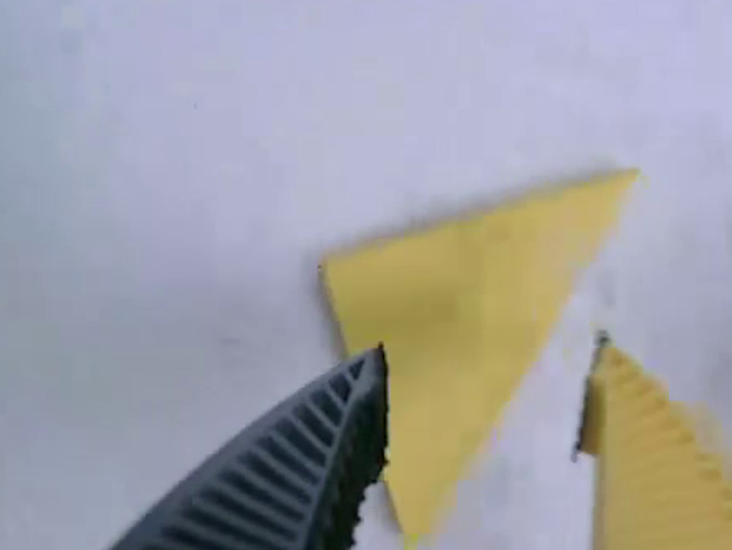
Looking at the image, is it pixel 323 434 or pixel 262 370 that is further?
pixel 262 370

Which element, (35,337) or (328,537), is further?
(35,337)

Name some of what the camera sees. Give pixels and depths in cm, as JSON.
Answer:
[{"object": "yellow triangle", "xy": [466, 300], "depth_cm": 15.2}]

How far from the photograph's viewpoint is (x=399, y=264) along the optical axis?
15.2 centimetres

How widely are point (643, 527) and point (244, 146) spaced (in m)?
0.110

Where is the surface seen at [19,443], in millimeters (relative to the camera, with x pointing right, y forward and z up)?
(-79, 182, -38)

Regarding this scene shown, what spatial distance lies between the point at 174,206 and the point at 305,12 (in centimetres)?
5.0

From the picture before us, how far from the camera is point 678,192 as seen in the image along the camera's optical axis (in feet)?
0.495

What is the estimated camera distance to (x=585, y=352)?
0.160 metres

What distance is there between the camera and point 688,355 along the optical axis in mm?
157

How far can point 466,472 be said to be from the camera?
6.64 inches

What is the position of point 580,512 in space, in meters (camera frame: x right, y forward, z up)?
(0.048, 0.168, -0.053)

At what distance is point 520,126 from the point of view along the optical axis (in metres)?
0.153

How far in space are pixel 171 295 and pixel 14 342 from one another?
0.038 metres

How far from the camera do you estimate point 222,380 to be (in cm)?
17.2

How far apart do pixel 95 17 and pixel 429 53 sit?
7.0 cm

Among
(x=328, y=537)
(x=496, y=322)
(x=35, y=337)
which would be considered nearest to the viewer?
(x=328, y=537)

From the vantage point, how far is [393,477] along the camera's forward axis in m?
0.161
